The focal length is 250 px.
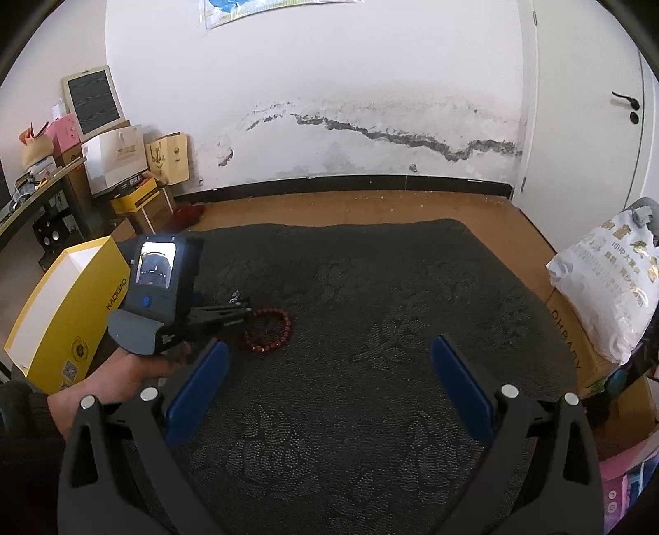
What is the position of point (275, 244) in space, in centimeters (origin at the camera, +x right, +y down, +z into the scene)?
(-9.7, -4.3, 43.1)

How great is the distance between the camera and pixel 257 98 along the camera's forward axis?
1.19 metres

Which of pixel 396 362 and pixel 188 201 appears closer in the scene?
pixel 396 362

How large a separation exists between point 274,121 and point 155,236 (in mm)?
1393

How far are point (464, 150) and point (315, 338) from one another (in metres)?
1.57

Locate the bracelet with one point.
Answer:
(268, 329)

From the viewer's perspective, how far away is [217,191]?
160.9cm

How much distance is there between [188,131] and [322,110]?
0.90 meters

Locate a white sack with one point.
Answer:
[606,284]

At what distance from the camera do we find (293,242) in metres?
0.43

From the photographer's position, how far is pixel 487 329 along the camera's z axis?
267mm

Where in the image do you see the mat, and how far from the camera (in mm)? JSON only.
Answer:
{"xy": [391, 309], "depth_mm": 308}

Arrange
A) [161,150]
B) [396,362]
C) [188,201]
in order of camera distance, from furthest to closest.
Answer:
[188,201]
[161,150]
[396,362]

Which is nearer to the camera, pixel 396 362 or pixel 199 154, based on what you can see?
pixel 396 362

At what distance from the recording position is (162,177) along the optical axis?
1347 millimetres

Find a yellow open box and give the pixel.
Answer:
[70,313]

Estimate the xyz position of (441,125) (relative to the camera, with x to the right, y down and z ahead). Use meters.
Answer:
(0.658, -0.860, 1.227)

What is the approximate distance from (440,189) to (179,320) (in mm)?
1655

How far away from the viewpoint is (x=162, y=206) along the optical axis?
52.63 inches

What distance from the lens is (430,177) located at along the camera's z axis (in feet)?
4.75

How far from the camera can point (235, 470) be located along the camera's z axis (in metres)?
0.17
